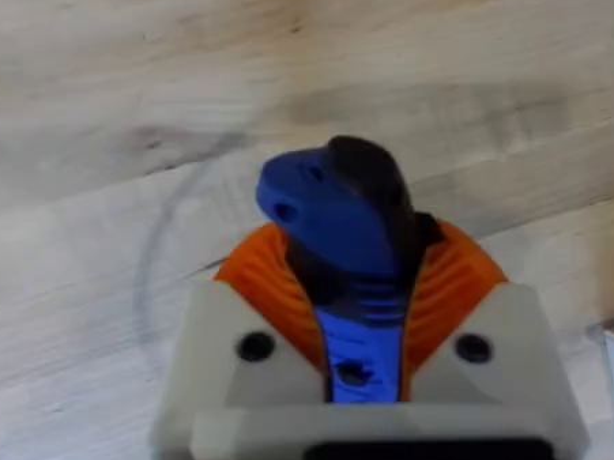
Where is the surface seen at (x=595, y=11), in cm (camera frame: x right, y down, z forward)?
(20.8, -15.8, 33.9)

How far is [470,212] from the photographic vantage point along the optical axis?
0.334m

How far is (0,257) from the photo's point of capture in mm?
319

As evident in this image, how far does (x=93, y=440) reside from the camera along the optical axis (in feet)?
1.047

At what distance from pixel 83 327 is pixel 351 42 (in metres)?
0.249

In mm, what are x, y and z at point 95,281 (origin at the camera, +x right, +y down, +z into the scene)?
(-129, 31, 321)

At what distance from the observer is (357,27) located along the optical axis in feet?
1.084

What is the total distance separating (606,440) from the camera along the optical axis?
1.090ft

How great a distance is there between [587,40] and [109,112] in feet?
1.080

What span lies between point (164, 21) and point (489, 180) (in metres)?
0.237

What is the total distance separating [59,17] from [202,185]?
13.4 centimetres

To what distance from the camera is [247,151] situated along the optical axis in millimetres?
327

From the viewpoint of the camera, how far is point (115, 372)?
0.321 meters

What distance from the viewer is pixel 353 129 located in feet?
1.083
